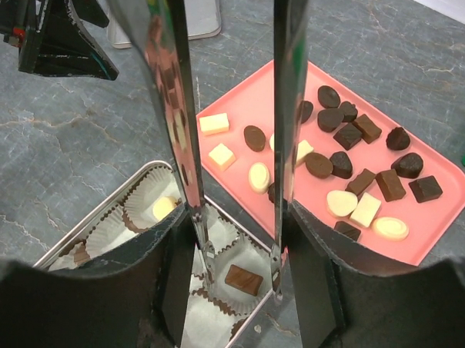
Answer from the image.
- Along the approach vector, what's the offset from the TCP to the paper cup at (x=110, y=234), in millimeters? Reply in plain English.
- The fingertips would come level with the paper cup at (x=110, y=234) after a forward move of 70 mm.
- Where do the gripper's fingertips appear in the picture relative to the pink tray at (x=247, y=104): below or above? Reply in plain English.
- The gripper's fingertips appear below the pink tray at (x=247, y=104) in the picture.
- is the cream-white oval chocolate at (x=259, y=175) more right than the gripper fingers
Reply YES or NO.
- YES
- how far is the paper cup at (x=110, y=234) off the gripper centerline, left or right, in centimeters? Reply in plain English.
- The arm's lateral step to align the jaws with the paper cup at (x=110, y=234) is 14.1 cm left.
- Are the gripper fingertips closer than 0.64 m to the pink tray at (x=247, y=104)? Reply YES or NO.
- YES
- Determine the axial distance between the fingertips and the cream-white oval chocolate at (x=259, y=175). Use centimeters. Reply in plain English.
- The along-axis distance from the fingertips to the cream-white oval chocolate at (x=259, y=175) works out to 13.9 cm.
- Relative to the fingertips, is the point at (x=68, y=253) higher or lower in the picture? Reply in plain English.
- In the picture, the point at (x=68, y=253) appears lower than the fingertips.
